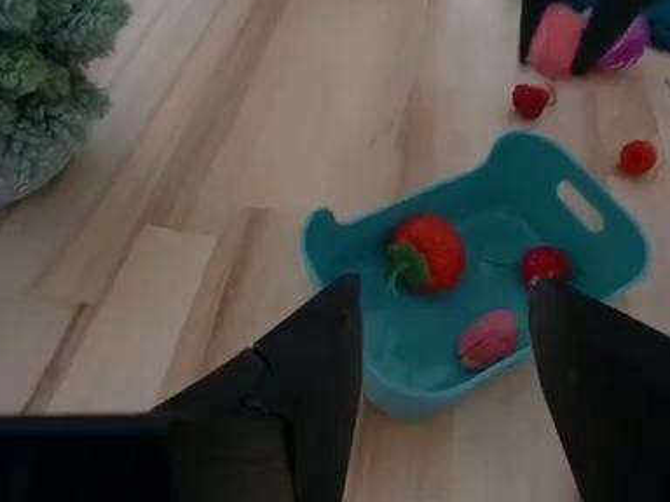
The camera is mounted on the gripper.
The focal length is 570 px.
Prompt: What's the remaining forward stroke to the red cherry @ (641, 152)?
Response: 10.6 inches.

Prompt: Sideways adjustment for the red cherry @ (641, 152)?
Response: 6.0 inches right.

Prompt: How far does the TCP still need to travel forward to reach the level of the large strawberry @ (428, 246)?
Response: 6.4 inches.

